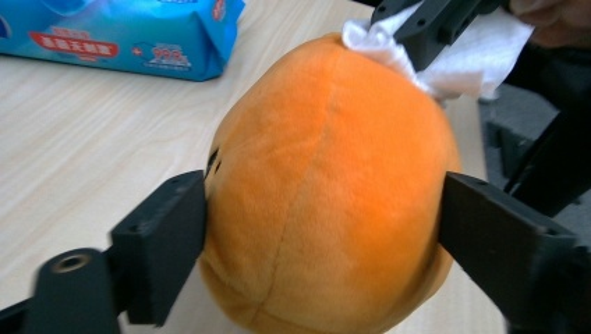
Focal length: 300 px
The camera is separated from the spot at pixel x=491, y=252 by 2.9 inches.
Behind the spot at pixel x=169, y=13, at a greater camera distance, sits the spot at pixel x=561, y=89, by 3.3 inches.
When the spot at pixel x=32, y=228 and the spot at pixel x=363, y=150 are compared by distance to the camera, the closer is the spot at pixel x=363, y=150.
